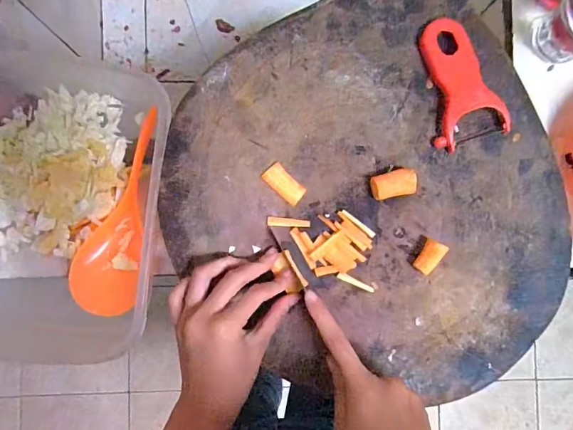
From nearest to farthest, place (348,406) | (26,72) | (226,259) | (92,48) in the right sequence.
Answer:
(348,406)
(226,259)
(26,72)
(92,48)

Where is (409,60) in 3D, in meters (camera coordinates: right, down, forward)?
(0.111, -0.139, 0.366)

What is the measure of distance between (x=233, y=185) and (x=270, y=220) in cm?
4.5

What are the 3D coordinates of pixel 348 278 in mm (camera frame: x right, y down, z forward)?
(54, 55, 354)

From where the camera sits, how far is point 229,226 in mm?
352

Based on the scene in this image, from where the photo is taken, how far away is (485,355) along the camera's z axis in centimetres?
35.7

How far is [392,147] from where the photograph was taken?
363 mm

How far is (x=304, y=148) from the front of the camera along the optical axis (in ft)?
1.176

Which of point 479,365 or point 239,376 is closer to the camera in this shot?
point 239,376

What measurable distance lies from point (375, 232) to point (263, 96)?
15.5 centimetres

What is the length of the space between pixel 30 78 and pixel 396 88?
1.258 feet

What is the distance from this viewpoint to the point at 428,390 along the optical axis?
356 millimetres

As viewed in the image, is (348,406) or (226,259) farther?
(226,259)

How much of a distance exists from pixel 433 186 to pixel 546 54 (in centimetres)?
20.1

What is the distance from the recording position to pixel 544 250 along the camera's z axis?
0.363 metres

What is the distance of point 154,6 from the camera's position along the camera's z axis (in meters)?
0.683

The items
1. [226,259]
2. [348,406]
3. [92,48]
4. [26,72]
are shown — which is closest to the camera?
[348,406]

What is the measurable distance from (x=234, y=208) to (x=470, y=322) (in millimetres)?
231

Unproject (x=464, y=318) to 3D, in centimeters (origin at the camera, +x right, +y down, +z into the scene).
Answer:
(15.8, 9.2, 36.1)

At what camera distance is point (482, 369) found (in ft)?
1.166

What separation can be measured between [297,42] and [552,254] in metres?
0.295

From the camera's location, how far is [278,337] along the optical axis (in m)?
0.349
